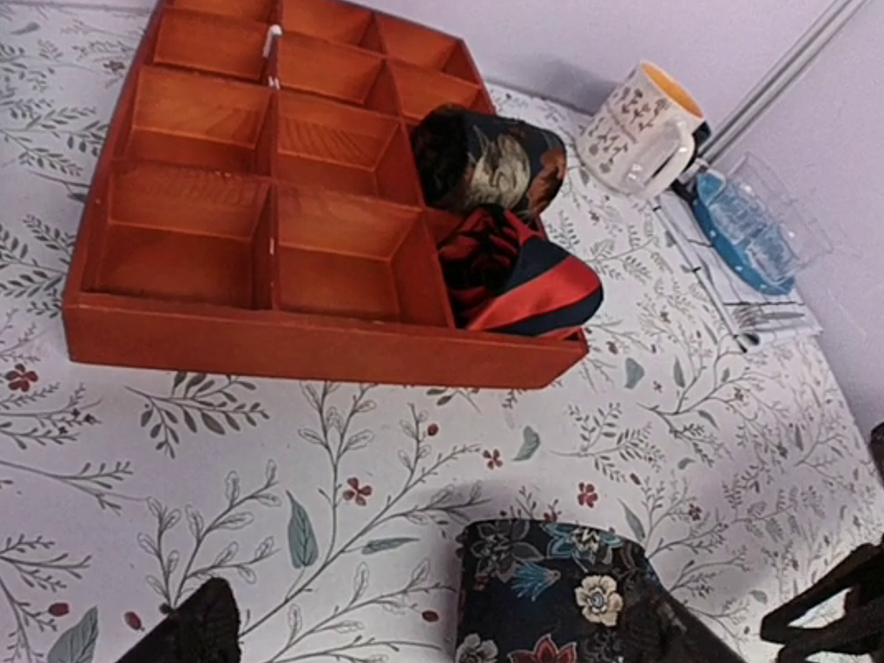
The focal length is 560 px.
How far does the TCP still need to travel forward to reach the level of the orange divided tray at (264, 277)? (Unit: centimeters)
17.9 centimetres.
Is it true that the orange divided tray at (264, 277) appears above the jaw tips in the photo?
Yes.
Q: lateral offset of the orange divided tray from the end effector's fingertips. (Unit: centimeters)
7.9 centimetres to the left.
